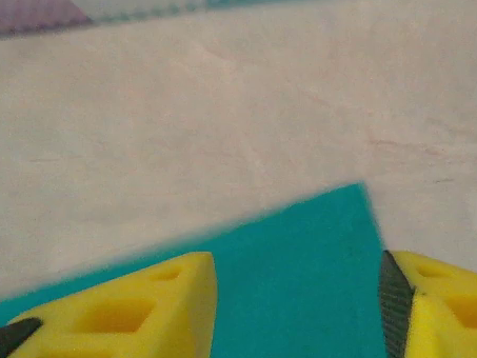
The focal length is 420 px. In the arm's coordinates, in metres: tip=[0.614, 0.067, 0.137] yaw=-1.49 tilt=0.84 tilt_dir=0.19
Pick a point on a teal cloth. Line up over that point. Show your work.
Teal cloth: at (298, 269)
Spot straight below the gripper: (327, 277)
Gap right in the image ≈ -0.015 m
Gap up in the image ≈ 0.004 m
Image right, in the arm's axes = (cos(yaw), sin(yaw)) = (cos(-1.49), sin(-1.49)) = (0.081, -0.997)
Image up, in the arm's axes = (-sin(yaw), cos(yaw)) = (0.997, 0.081)
Move = gap right × image right + gap up × image up = -0.015 × (0.081, -0.997) + 0.004 × (0.997, 0.081) = (0.003, 0.015) m
Target = tip + move = (0.614, 0.067) + (0.003, 0.015) = (0.617, 0.082) m
Distance to move = √(0.003² + 0.015²) = 0.015 m
Lined up before moving (within 0.02 m)? 0.015 < 0.02, so yes
